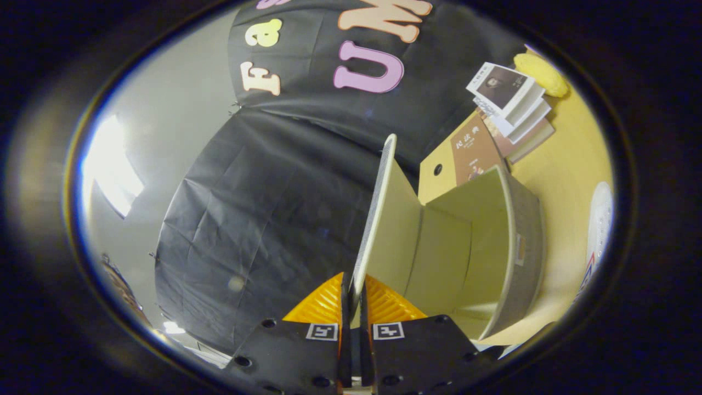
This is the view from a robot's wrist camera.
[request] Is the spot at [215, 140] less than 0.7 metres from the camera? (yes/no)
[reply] no
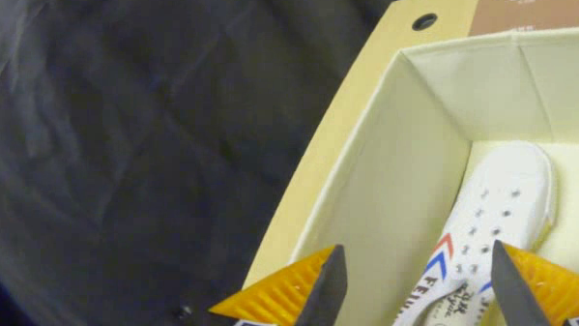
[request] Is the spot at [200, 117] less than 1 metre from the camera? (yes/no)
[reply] yes
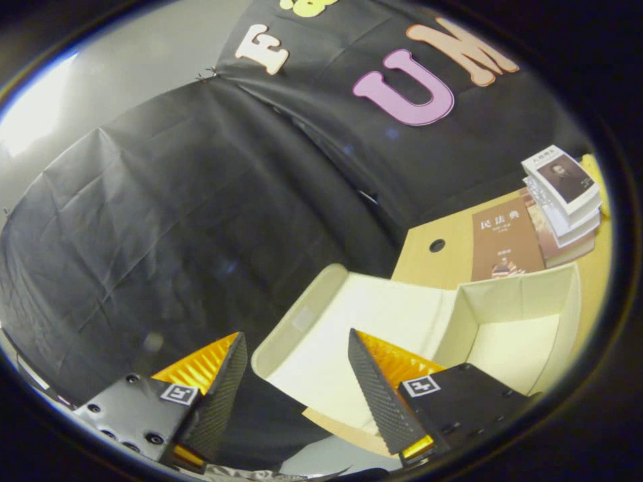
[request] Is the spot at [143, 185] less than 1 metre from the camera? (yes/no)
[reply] yes
